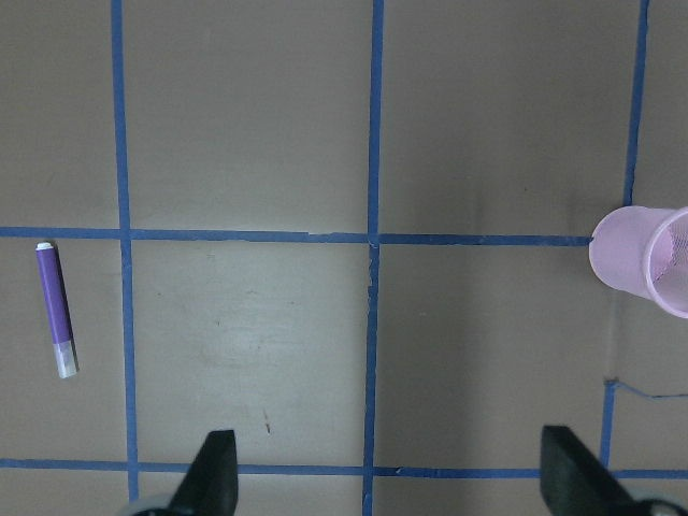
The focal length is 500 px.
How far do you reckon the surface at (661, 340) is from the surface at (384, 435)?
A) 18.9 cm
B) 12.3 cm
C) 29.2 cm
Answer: C
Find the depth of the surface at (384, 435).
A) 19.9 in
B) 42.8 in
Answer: A
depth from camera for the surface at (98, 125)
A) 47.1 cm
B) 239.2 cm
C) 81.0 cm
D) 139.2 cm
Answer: A
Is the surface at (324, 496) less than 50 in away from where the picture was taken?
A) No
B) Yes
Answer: B
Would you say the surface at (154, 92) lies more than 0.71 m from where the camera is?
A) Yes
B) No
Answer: B
